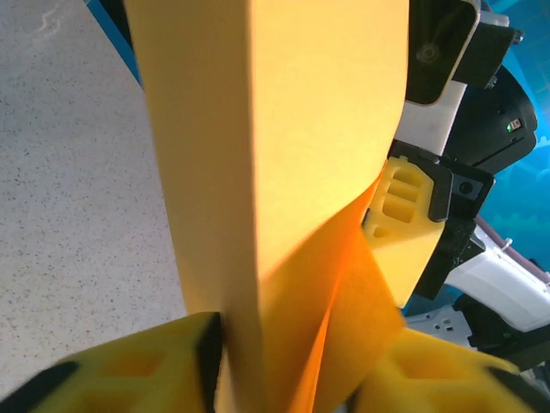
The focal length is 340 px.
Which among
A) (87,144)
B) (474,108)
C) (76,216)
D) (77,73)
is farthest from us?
(77,73)

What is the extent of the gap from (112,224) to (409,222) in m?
0.438

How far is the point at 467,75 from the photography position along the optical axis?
5.55 inches

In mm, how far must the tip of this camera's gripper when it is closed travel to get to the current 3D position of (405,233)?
48

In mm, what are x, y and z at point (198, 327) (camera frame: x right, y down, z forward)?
(-18, 28, 78)

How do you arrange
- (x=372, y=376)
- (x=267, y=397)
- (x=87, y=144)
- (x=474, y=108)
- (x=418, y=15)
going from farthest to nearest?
(x=87, y=144)
(x=474, y=108)
(x=418, y=15)
(x=267, y=397)
(x=372, y=376)

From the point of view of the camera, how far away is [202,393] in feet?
0.243

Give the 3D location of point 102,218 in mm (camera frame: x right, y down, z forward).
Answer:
(-231, 17, 446)

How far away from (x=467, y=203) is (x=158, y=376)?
0.159m

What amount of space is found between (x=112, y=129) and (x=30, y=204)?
0.688ft

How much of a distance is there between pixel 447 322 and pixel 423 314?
0.096 ft

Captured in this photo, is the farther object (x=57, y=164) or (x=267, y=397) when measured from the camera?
(x=57, y=164)

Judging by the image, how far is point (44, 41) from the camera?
0.508 m

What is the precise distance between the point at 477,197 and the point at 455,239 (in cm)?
2.3

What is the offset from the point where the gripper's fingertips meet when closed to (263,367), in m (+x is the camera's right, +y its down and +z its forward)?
(-0.004, 0.004, -0.013)

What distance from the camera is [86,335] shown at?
1.174 ft

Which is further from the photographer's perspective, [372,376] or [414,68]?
[414,68]

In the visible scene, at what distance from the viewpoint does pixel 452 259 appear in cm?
16.4

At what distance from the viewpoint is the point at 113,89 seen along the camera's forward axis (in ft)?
1.952

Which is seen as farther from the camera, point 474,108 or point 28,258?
point 28,258

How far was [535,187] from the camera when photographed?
0.495 metres

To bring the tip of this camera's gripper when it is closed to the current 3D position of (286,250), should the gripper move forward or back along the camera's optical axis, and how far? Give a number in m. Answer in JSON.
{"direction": "back", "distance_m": 0.020}

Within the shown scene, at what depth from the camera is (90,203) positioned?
44.3cm

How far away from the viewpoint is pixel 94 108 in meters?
0.531

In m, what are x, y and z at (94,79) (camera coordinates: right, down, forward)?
(-0.307, -0.214, 0.562)

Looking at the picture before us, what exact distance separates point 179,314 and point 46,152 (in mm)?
277

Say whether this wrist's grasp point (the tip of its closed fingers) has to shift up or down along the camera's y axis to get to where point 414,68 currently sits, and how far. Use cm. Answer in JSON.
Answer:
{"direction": "up", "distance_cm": 9.3}
